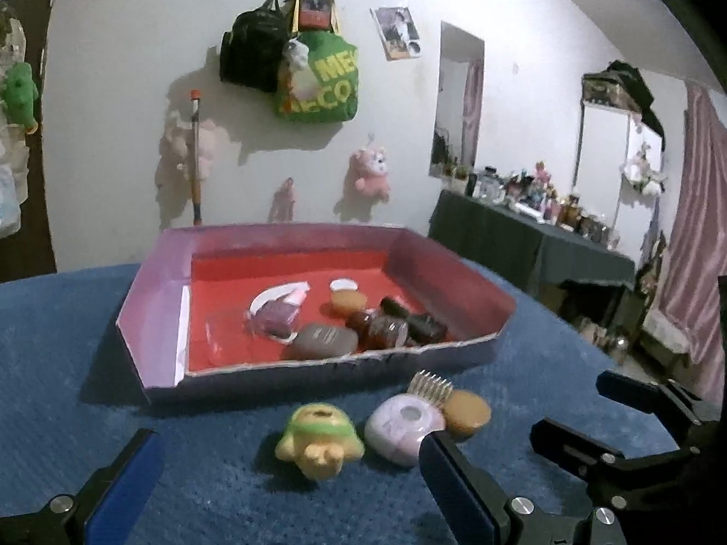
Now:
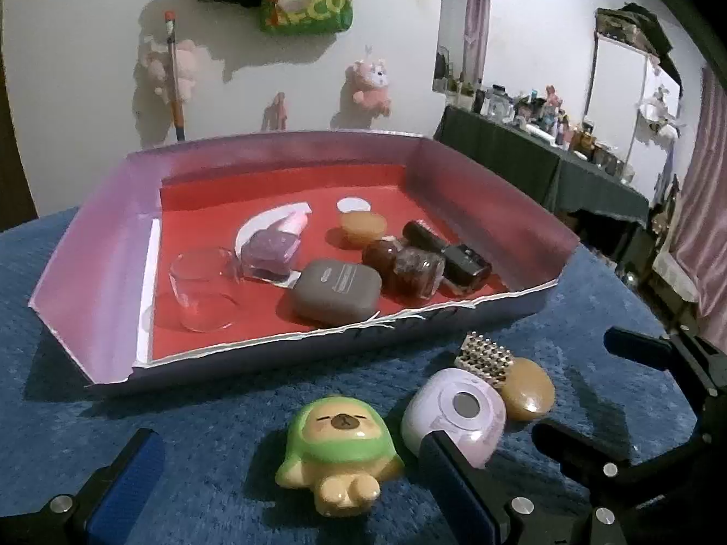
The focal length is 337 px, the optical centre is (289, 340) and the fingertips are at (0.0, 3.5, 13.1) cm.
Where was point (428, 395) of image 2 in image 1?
[383, 407]
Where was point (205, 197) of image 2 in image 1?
[226, 271]
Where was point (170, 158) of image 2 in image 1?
[199, 237]
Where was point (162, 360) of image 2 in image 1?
[203, 372]
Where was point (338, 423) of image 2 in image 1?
[318, 414]
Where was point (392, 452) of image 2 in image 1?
[354, 436]
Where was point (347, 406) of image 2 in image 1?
[325, 407]
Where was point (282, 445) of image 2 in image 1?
[280, 440]
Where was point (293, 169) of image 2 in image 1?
[297, 253]
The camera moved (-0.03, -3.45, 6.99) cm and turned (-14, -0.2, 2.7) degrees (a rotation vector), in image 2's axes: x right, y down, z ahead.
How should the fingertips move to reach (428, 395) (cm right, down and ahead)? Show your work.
In image 1: (383, 407)
Lens distortion: small
With the camera's turn undone = (383, 407) rotated by (14, 0.2, -2.7) degrees = (384, 319)
Parallax in y = 319 - 395 = -76 px
Pixels from centre = 319 - 340 = -21 px
Depth = (focal length * move down - pixels from centre * move ahead) / parallax = (337 * (-3.45) - (-21) * 6.99) / (-76) = (-1162.65 - (-146.79)) / (-76) = -1015.86 / (-76) = 13.4 cm
Right of the camera ≈ 5.9 cm
Down from the camera ≈ 2.3 cm
Offset = (right, down, depth) - fingertips = (5.9, 2.3, 13.4) - (0.0, 3.5, 13.1) = (5.9, -1.2, 0.3) cm
Is that point where the fingertips would close? no
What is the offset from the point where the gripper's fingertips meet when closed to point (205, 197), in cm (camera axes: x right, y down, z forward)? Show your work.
In image 1: (226, 271)
Lens distortion: too large to triangulate
Estimated depth ≈ 28.8 cm
Right of the camera ≈ -7.9 cm
Down from the camera ≈ -13.4 cm
Offset = (right, down, depth) - fingertips = (-7.9, -13.4, 28.8) - (0.0, 3.5, 13.1) = (-7.9, -16.9, 15.7) cm
Is that point where the fingertips would close? no
